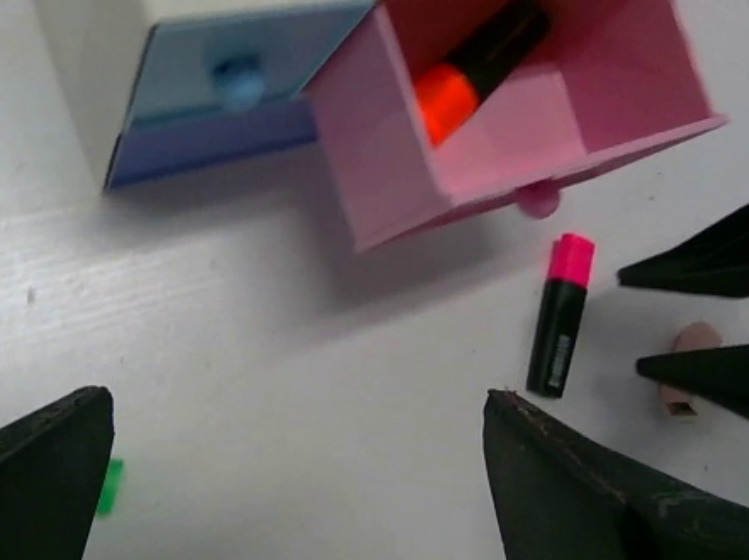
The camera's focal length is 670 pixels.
Q: How far is it, along the gripper's heading, from the fingertips to the pink drawer at pixel [608, 92] (centimetres)? Just the number.
A: 21.1
Q: How far in the gripper's pointing direction does the orange-capped highlighter at pixel [450, 92] lie beyond the fingertips (centimetres)? Just the number.
A: 18.2
Q: The orange-capped highlighter at pixel [450, 92] right of the gripper?
A: Yes
Q: My fingers vs the pink drawer at pixel [608, 92]: how far apart, left to right (centimetres)?
A: 14.4 to the right
